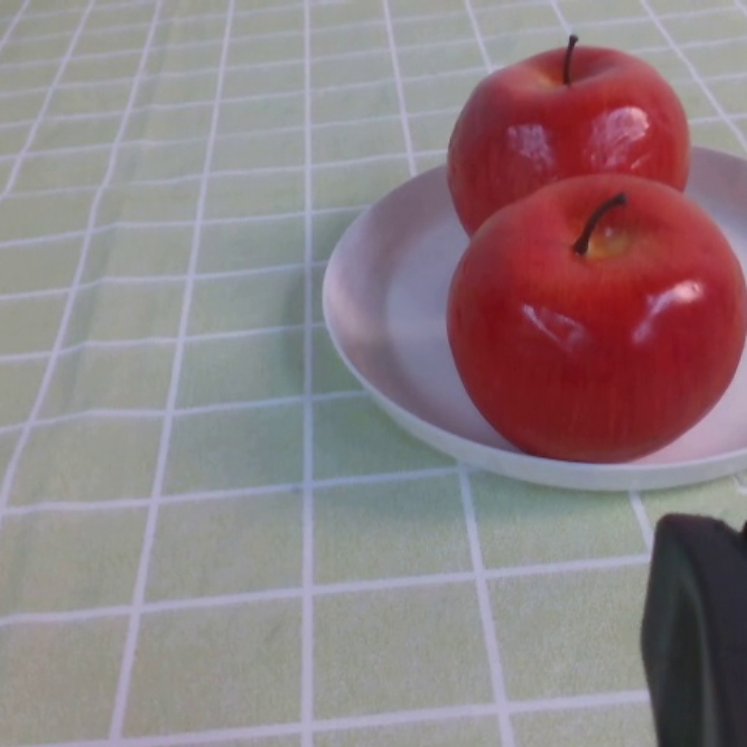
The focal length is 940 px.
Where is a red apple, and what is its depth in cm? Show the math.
Location: (596, 307)
Opposite edges: (464, 386), (733, 252)
Apparent size = sqrt((733 - 464)^2 + (386 - 252)^2) = 301 px
Physical size ≈ 7.8 cm
Depth = focal length * physical size / apparent size = 940 * 7.8 / 301 = 24.4 cm
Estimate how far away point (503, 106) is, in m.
0.300
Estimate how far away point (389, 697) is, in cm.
23.2
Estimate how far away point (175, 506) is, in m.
0.287
